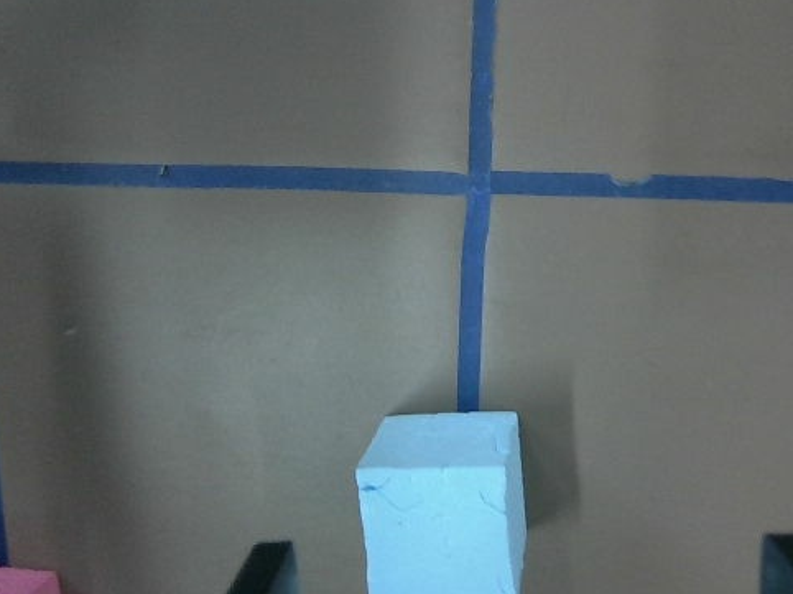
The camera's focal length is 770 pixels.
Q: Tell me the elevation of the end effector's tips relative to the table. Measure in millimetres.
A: The tips are 176 millimetres up.
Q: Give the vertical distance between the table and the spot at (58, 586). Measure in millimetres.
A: Its height is 0 millimetres.
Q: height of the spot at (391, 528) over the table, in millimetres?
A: It's 58 millimetres up.
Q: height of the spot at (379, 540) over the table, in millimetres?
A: Its height is 58 millimetres.
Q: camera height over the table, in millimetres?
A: The camera is at 321 millimetres.
